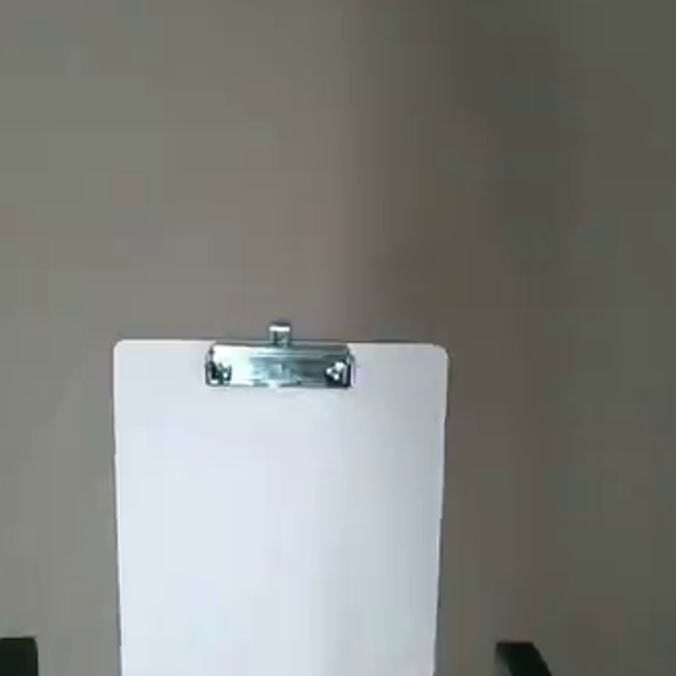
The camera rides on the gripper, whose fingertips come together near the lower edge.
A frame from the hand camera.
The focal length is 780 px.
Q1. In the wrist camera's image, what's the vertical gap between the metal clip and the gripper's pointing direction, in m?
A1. up by 0.031

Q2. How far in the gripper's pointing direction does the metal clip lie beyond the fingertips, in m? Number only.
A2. 0.367

